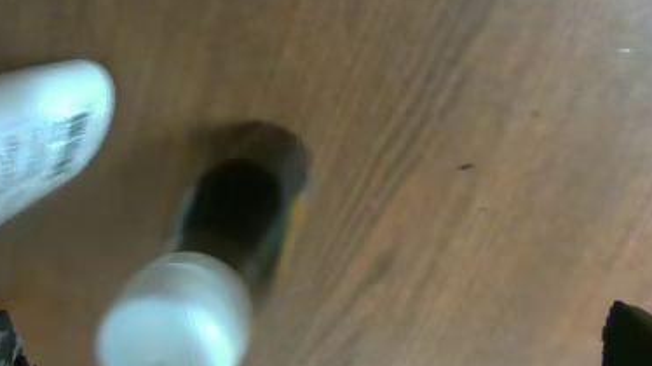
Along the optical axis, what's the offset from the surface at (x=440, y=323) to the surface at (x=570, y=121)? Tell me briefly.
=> -3.2 centimetres.
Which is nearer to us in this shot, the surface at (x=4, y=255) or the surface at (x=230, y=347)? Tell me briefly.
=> The surface at (x=230, y=347), it seems.
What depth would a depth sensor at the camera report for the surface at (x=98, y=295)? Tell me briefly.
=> Its depth is about 25.0 centimetres.
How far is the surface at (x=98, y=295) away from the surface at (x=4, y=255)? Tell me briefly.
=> I'd say 4.7 centimetres.
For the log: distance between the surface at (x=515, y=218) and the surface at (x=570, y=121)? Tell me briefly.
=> It's about 4.1 centimetres.
